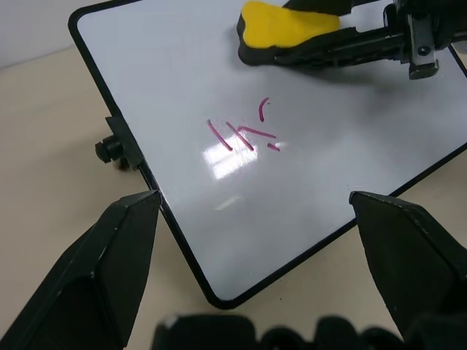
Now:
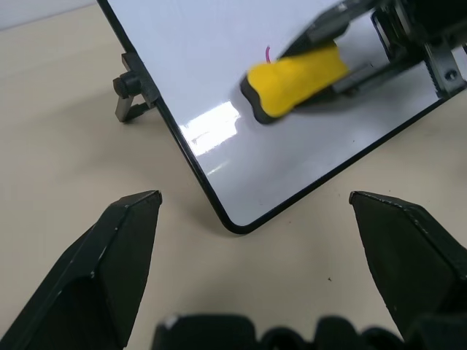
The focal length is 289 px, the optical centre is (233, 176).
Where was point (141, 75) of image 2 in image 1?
[124, 139]
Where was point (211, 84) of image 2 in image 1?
[198, 142]
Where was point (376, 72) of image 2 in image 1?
moved
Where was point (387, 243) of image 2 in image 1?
on the gripper
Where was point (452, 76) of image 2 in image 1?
moved
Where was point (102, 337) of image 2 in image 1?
on the gripper
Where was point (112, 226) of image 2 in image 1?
on the gripper
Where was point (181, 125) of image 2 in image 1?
[165, 184]
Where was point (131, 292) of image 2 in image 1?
on the gripper
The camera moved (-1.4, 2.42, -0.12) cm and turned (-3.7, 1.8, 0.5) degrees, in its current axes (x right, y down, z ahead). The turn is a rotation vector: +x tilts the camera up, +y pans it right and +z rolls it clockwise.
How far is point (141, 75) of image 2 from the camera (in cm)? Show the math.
Same point in image 1: (124, 139)
Lens distortion: small
Corrected for the turn = (124, 139) rotated by (3.7, -1.8, -0.5) degrees = (112, 120)
Disparity in y = 120 - 75 = 45 px
Pixels from centre = 120 - 176 = -56 px
Depth = (focal length * move down - pixels from centre * move ahead) / disparity = (289 * 2.42 - (-56) * (-0.12)) / 45 = (699.38 - 6.72) / 45 = 692.66 / 45 = 15.4 cm
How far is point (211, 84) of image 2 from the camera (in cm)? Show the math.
Same point in image 1: (198, 142)
Lens distortion: small
Corrected for the turn = (198, 142) rotated by (3.7, -1.8, -0.5) degrees = (188, 123)
Disparity in y = 123 - 84 = 39 px
Pixels from centre = 123 - 176 = -53 px
Depth = (focal length * move down - pixels from centre * move ahead) / disparity = (289 * 2.42 - (-53) * (-0.12)) / 39 = (699.38 - 6.36) / 39 = 693.02 / 39 = 17.8 cm
